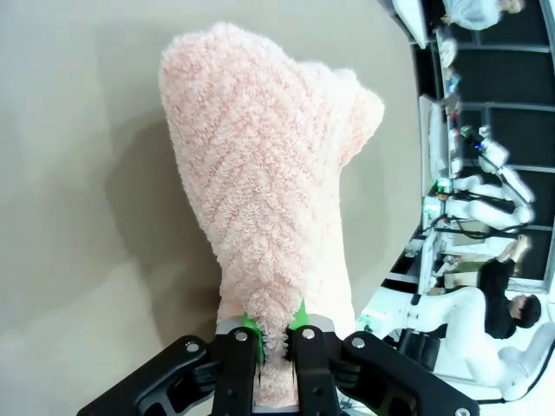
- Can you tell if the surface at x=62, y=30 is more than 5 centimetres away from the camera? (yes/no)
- Yes
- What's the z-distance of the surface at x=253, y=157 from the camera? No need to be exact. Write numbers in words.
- Eleven centimetres
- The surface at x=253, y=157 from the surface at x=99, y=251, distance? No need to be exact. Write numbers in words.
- Ten centimetres
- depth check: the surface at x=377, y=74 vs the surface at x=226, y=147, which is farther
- The surface at x=377, y=74
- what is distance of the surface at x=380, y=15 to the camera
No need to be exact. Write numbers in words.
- Fifty-five centimetres
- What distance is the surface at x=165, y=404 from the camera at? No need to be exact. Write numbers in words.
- Eight centimetres
